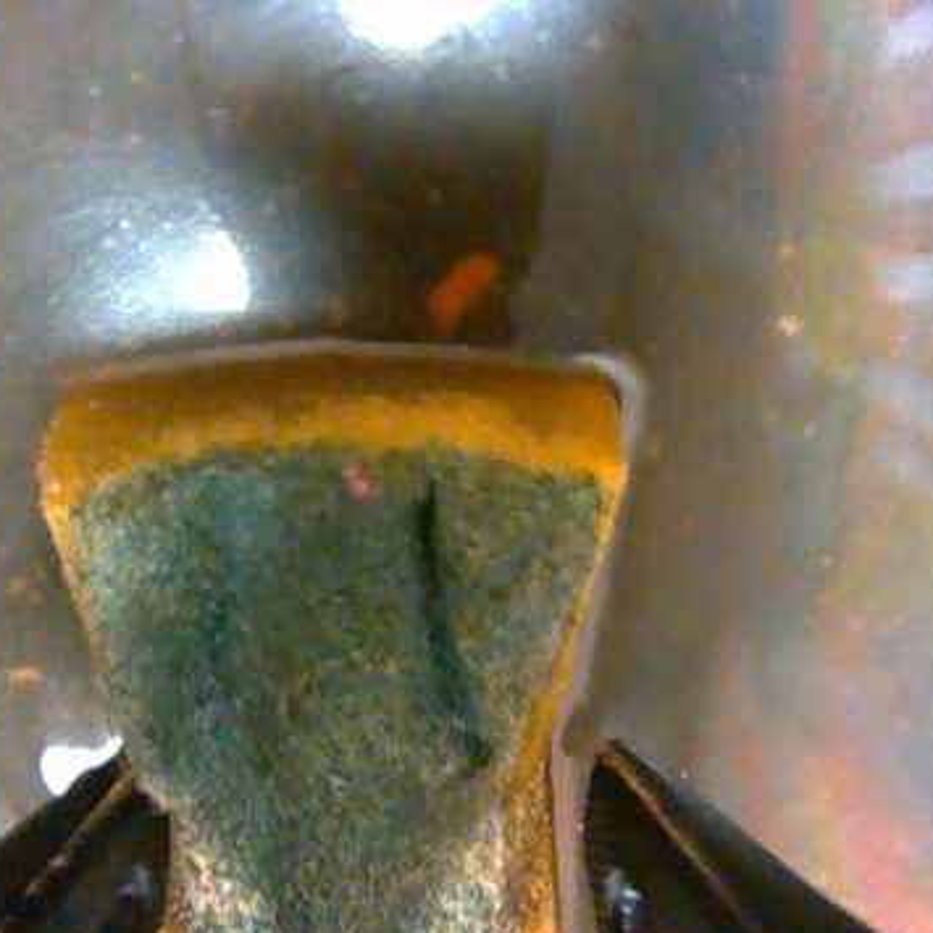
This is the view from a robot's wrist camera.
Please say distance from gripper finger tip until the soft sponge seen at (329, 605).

Roughly 32 mm.

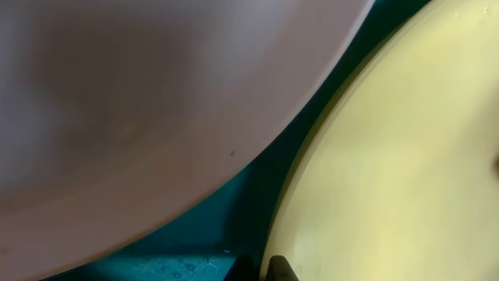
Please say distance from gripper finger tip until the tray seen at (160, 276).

Roughly 27 mm.

